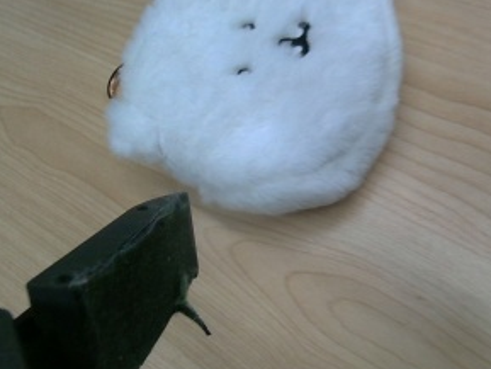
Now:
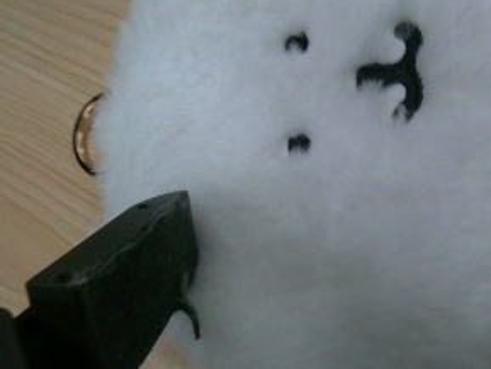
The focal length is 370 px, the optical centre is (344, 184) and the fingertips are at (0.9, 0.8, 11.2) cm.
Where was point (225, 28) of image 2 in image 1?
[210, 14]
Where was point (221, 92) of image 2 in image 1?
[203, 43]
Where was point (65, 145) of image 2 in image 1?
[98, 91]
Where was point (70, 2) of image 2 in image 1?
[109, 14]
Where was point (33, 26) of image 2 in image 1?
[83, 27]
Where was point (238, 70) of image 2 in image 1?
[214, 34]
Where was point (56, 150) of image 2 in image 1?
[93, 94]
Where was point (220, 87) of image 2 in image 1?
[202, 40]
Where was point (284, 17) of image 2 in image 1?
[243, 14]
